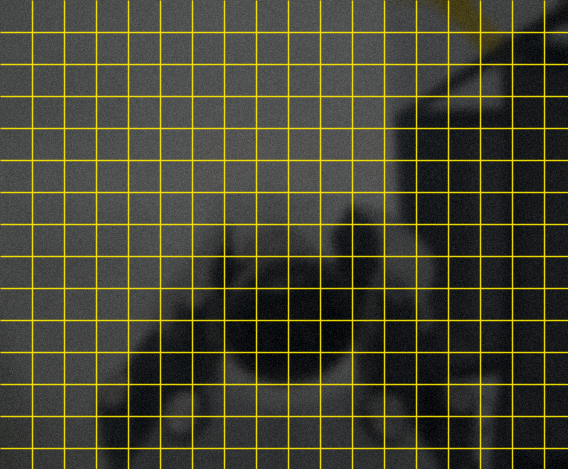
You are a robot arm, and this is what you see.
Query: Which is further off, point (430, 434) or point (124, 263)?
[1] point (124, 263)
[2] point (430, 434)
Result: 1
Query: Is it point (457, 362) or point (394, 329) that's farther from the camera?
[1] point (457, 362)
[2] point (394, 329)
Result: 1
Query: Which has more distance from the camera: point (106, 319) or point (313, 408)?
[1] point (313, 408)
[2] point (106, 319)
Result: 2
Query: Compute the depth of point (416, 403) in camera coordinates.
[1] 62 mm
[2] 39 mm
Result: 1
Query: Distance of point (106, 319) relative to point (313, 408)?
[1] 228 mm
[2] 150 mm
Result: 2
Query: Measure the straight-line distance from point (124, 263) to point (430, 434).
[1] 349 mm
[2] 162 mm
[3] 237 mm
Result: 2
